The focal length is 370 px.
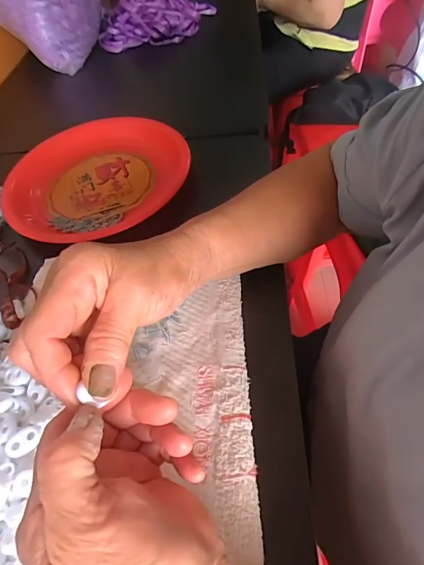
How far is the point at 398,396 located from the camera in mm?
234

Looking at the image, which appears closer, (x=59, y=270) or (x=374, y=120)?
(x=59, y=270)

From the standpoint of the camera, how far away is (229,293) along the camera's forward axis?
13.65 inches

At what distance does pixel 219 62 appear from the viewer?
30.86 inches

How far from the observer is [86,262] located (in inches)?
8.37

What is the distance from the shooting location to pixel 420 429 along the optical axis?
0.713 feet

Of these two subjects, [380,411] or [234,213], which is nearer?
[380,411]

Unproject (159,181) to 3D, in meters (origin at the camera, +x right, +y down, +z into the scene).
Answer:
(-0.066, -0.126, 0.455)

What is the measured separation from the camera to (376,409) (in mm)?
253

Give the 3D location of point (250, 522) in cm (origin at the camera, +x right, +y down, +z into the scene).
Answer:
(2.4, 14.9, 25.1)

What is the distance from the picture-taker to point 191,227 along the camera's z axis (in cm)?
27.5

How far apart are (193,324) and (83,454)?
6.51 inches

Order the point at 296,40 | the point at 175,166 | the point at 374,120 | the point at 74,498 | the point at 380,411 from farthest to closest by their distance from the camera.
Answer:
the point at 296,40, the point at 175,166, the point at 374,120, the point at 380,411, the point at 74,498

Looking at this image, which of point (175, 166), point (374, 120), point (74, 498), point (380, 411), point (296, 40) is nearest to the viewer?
point (74, 498)

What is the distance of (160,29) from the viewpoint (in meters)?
0.686

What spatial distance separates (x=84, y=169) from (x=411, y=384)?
0.446 m

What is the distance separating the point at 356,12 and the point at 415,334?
1.114 meters

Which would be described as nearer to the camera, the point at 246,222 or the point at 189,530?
the point at 189,530

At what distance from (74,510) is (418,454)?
7.02 inches

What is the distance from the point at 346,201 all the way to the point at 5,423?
1.068 feet

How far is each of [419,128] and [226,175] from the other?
362 millimetres

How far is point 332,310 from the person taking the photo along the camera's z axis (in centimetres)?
113.1

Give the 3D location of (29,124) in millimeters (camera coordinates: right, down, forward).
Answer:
(-399, -347, 792)
